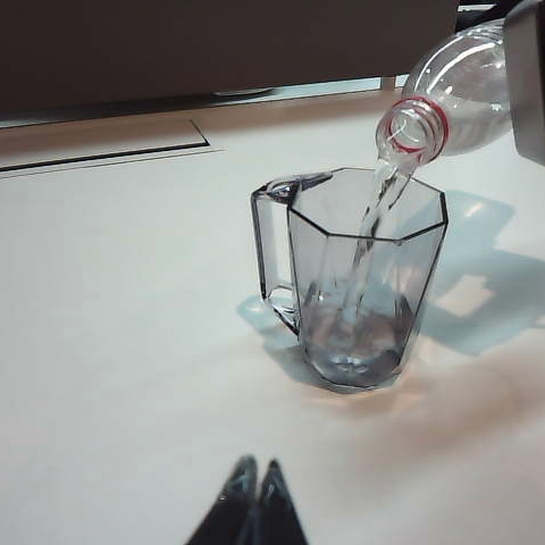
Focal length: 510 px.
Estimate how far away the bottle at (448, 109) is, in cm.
26.2
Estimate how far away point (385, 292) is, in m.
0.250
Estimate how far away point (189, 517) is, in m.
0.229
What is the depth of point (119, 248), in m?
0.407
